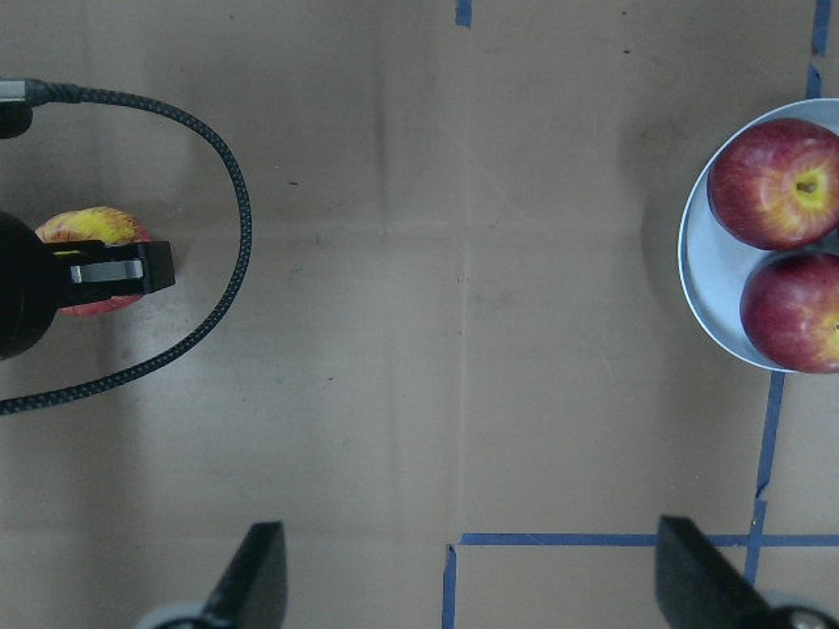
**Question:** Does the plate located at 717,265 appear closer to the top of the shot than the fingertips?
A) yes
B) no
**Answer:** A

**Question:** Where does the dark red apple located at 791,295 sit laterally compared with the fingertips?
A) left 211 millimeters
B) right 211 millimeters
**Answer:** B

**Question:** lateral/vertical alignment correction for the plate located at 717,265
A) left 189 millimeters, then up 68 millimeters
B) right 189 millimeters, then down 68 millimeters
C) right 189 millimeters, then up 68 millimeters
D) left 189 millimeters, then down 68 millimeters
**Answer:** C

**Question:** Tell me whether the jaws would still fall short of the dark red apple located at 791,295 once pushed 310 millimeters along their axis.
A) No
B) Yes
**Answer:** A

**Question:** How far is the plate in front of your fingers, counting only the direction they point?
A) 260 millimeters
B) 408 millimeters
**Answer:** A

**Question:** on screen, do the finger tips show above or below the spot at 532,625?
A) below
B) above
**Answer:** B

